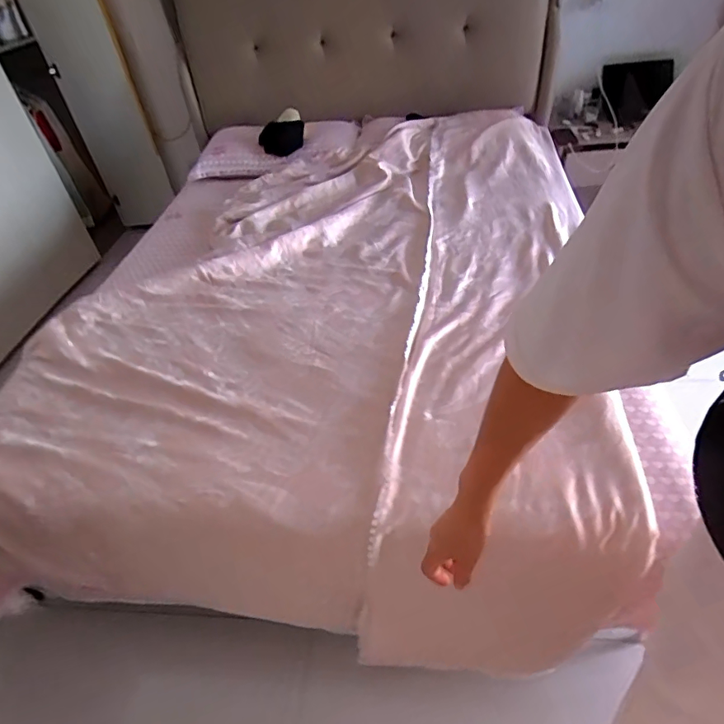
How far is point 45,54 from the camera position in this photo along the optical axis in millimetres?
1253

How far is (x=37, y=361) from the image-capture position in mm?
1074

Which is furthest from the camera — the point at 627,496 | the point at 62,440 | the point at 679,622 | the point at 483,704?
the point at 483,704

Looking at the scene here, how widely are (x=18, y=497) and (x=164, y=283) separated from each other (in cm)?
57.1

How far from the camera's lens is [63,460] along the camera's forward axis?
90.0 cm

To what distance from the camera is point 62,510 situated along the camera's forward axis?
827 mm

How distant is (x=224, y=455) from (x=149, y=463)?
0.455 ft

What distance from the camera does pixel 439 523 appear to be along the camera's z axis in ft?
1.772

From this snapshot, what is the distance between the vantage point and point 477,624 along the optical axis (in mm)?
856

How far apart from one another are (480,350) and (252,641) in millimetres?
1234

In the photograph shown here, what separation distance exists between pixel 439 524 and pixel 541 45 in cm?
191.7

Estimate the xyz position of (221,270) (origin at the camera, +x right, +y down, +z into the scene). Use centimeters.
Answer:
(-35.5, -23.2, 121.6)

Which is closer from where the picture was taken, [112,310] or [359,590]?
[359,590]

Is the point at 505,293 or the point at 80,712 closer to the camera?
the point at 505,293

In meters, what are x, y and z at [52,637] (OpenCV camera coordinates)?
(-0.947, 0.844, 1.473)

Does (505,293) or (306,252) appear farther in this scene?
(306,252)

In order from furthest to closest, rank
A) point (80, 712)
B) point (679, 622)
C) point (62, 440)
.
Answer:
1. point (80, 712)
2. point (62, 440)
3. point (679, 622)

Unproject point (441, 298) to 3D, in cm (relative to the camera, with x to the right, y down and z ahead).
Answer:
(19.2, -15.2, 116.2)

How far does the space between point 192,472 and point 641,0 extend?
1.956 m

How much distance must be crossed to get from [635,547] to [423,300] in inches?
25.61

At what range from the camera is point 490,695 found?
110.9 cm

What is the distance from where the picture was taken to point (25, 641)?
143.2 cm

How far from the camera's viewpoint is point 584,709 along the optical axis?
3.338ft
